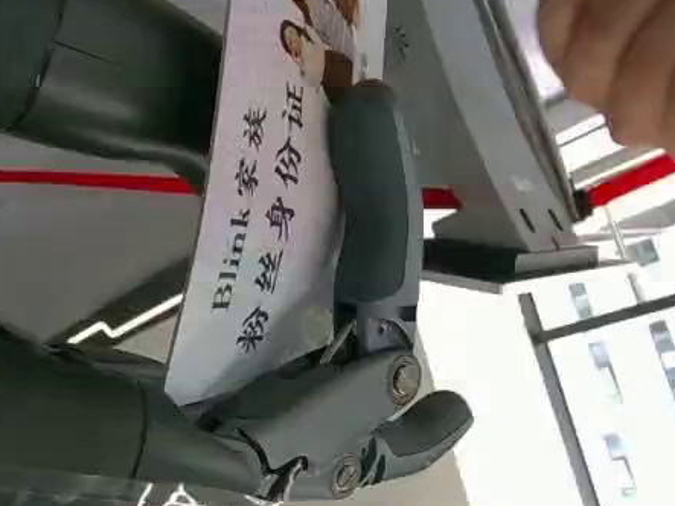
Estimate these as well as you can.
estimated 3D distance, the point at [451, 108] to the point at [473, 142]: 0.3 ft.
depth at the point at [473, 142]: 3.9 ft.
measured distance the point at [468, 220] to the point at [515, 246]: 0.4 ft.
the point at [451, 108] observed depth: 4.0 ft.
